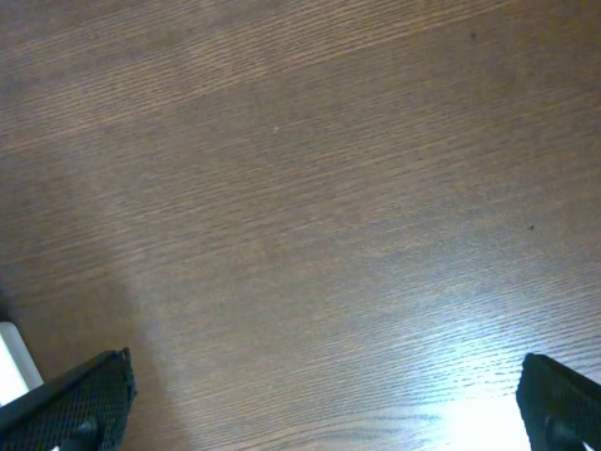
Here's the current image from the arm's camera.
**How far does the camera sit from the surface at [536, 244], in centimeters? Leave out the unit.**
27.8

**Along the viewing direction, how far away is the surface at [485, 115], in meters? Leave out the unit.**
0.271

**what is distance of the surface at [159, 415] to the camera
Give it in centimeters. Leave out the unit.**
30.6

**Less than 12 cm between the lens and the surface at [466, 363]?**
Nope

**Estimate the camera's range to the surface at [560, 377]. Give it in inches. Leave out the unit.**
3.0

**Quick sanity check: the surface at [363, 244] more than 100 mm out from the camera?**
Yep

